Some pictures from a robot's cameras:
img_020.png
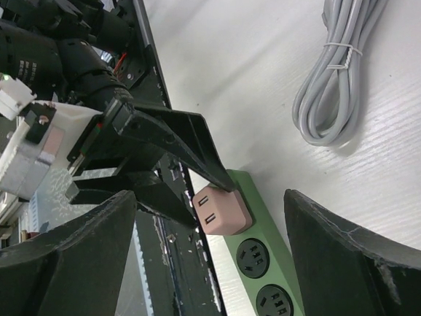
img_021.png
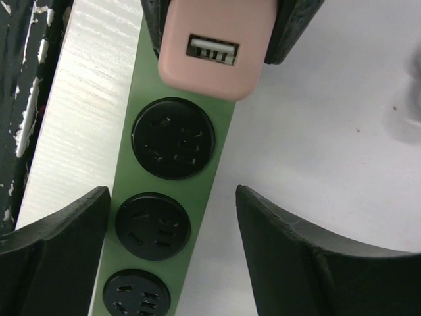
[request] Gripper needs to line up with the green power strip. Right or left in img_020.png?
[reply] right
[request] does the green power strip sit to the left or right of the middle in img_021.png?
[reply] left
